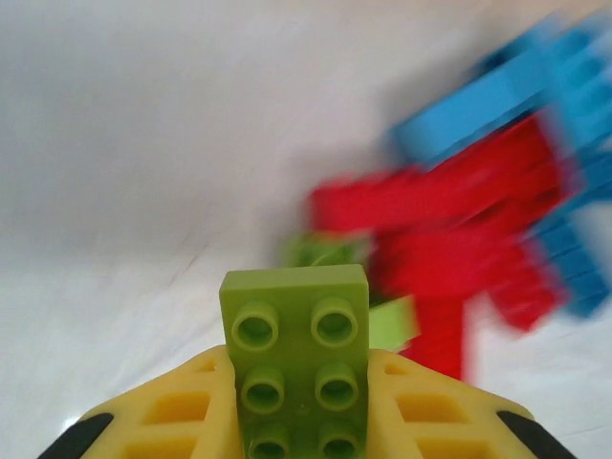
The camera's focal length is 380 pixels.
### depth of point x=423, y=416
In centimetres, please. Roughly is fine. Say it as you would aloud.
seven centimetres

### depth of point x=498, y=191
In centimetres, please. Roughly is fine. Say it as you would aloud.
nineteen centimetres

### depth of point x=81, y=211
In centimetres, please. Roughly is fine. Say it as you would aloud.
sixteen centimetres

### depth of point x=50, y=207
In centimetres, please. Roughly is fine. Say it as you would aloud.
sixteen centimetres

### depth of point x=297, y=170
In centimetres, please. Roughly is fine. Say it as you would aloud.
eighteen centimetres

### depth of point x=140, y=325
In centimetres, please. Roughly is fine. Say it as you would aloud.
seventeen centimetres

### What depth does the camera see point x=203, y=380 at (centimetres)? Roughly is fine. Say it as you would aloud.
seven centimetres

